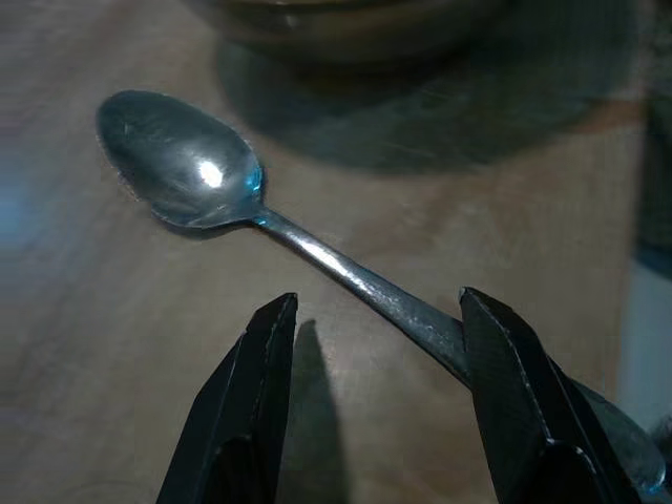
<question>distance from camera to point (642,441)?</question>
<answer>~9 cm</answer>
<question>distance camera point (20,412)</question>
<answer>~11 cm</answer>
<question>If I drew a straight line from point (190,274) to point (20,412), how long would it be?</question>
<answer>~6 cm</answer>
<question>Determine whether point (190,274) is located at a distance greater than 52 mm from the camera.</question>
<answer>Yes</answer>
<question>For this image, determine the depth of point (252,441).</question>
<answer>~7 cm</answer>
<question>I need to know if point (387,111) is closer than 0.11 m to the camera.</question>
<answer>No</answer>
